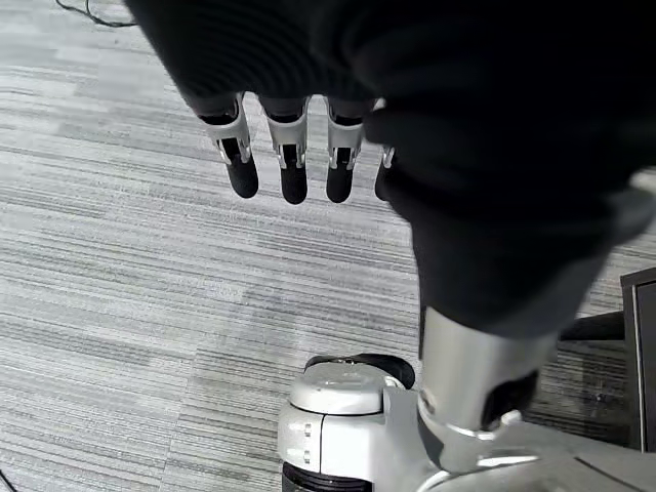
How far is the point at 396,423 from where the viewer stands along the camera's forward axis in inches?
8.46

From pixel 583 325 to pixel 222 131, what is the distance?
0.60m

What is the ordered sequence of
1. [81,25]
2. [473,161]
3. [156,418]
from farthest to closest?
[81,25], [156,418], [473,161]

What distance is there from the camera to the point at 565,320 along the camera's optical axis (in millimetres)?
63

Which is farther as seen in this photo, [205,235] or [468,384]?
[205,235]

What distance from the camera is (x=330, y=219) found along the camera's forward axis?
62.4 centimetres

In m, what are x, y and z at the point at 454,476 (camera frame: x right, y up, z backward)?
(0.053, -0.093, -0.142)

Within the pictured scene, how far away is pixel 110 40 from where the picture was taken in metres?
0.74

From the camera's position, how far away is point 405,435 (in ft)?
0.66

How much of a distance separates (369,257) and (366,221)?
7.3 centimetres

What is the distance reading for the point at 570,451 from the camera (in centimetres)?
13.5

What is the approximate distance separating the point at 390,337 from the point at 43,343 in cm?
60.6

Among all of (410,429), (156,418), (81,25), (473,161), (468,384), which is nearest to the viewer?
(473,161)

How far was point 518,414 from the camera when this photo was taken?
75 mm

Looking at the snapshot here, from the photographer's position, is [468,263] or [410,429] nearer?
[468,263]

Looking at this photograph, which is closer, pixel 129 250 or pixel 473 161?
pixel 473 161

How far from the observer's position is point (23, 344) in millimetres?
566

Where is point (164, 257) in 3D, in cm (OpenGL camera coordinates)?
(-31.8, 1.2, -60.7)

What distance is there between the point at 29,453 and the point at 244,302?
418 millimetres

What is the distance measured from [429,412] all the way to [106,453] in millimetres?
630

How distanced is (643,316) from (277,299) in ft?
1.67

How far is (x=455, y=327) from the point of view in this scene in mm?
68

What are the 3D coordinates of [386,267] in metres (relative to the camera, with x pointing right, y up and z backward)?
(0.098, -0.005, -0.597)
